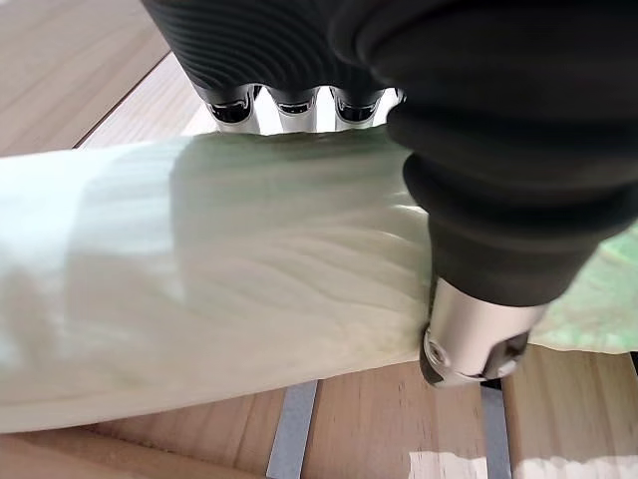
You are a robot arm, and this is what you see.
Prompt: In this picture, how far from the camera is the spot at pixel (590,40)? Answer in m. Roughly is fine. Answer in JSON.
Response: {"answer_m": 0.04}

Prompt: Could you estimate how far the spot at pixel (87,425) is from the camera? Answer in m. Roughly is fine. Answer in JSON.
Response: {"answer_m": 0.10}

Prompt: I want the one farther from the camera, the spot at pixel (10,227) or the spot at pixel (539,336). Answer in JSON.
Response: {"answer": "spot at pixel (539,336)"}

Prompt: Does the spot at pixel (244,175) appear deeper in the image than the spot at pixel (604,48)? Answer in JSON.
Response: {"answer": true}

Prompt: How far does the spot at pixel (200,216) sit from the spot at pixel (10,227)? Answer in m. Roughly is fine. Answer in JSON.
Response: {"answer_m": 0.06}

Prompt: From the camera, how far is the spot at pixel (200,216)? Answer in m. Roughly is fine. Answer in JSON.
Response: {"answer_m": 0.10}

